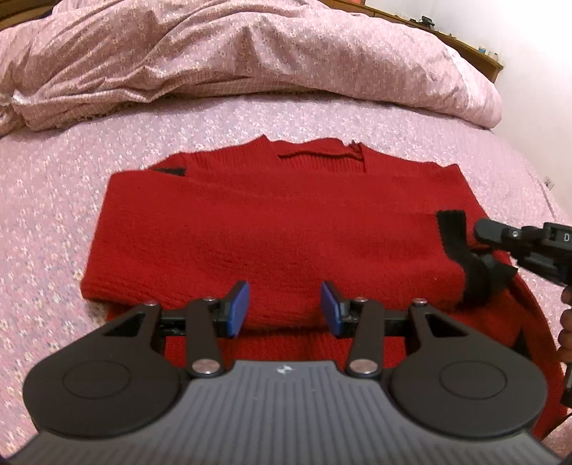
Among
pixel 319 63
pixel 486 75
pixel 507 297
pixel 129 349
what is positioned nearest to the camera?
pixel 129 349

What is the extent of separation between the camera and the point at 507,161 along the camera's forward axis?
530 mm

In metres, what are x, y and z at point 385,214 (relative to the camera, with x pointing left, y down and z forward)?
(-0.093, -0.011, 0.237)

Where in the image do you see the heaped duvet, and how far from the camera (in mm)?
[250, 53], 386 mm

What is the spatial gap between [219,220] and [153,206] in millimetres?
60

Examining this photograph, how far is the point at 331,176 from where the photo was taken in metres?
0.31

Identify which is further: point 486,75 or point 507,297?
point 486,75

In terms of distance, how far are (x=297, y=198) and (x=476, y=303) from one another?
0.684 ft

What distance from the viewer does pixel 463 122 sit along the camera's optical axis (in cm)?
62.4

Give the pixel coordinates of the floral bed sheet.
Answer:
(53, 222)

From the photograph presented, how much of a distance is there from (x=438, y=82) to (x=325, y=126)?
387 mm

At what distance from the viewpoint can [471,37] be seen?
148.1 cm

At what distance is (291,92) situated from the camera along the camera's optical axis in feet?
1.60

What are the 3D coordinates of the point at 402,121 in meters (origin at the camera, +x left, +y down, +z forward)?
(-0.245, -0.220, 0.493)

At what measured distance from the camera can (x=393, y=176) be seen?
1.087 feet

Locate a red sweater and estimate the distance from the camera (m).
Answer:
(271, 229), 0.206 m

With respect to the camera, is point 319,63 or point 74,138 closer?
point 74,138

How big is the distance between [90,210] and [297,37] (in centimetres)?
42.3

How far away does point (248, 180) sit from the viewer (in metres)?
0.28

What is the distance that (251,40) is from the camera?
37.1 cm
